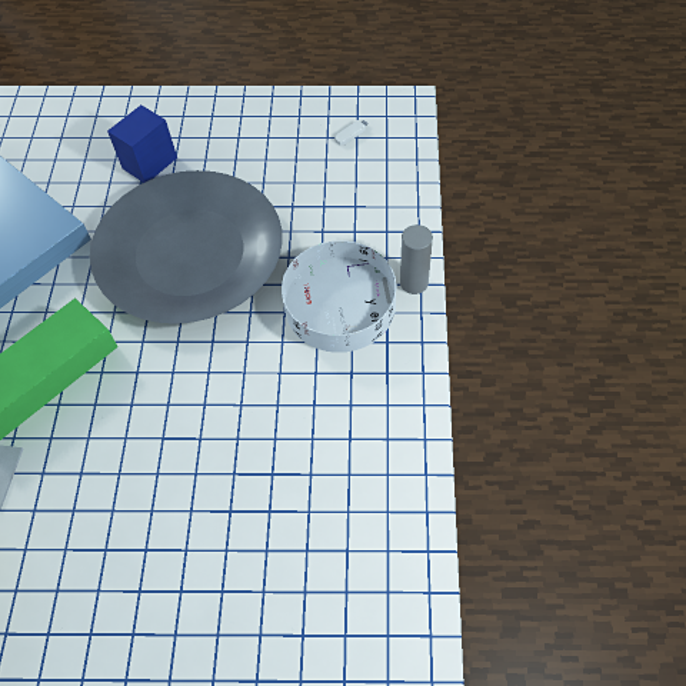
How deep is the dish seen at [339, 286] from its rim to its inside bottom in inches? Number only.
1

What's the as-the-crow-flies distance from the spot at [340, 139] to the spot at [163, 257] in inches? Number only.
10

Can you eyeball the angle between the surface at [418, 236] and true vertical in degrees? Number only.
90

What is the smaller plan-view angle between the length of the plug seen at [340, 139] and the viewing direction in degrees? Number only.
51

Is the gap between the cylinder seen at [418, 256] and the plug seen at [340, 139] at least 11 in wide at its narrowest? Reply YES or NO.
NO.

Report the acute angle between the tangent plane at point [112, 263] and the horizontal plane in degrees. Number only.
21

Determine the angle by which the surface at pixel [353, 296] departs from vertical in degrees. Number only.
90

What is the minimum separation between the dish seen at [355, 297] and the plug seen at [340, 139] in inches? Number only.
6

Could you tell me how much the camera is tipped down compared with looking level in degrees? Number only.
59

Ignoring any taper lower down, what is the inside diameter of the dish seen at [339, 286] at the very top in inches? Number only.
4

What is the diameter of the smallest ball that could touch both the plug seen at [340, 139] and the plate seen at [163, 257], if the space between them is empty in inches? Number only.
5

